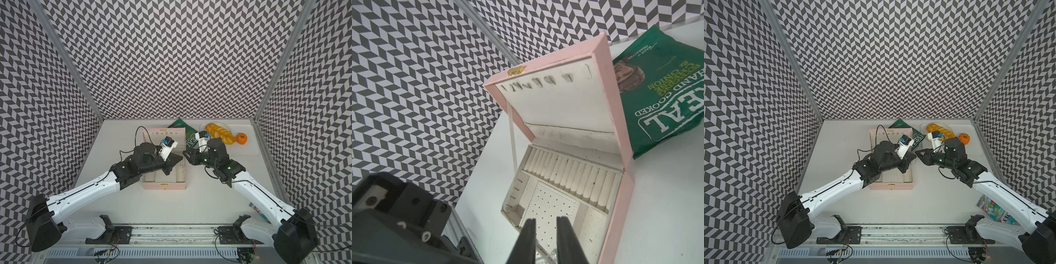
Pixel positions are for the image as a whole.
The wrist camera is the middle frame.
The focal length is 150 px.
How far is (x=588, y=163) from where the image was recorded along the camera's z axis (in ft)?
0.842

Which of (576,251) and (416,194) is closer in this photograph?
(576,251)

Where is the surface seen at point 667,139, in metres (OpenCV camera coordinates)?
(0.239, 0.012, 0.234)

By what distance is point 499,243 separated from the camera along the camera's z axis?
394mm

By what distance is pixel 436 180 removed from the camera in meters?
0.638

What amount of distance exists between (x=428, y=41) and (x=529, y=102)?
0.532 m

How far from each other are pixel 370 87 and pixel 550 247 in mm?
648

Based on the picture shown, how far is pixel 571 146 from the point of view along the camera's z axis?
29.4 cm

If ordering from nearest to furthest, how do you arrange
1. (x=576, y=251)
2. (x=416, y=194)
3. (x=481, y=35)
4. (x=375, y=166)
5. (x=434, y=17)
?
(x=576, y=251)
(x=416, y=194)
(x=375, y=166)
(x=434, y=17)
(x=481, y=35)

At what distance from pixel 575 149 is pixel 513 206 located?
0.654ft

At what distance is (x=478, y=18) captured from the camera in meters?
0.653

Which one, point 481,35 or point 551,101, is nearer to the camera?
point 551,101

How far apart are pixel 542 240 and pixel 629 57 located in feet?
1.447

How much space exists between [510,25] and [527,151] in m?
0.504

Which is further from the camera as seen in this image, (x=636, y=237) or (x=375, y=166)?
(x=375, y=166)

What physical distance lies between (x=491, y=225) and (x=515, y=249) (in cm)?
44.9

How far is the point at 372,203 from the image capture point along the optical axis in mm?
114

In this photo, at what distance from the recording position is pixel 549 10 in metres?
0.472

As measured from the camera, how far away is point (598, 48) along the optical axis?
0.123m

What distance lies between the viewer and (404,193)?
12.5 centimetres

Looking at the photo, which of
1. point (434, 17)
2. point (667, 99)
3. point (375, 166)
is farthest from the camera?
point (434, 17)

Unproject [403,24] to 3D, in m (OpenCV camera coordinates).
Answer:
(-0.397, -0.320, 0.518)

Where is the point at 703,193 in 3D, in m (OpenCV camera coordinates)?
(0.257, 0.083, 0.192)
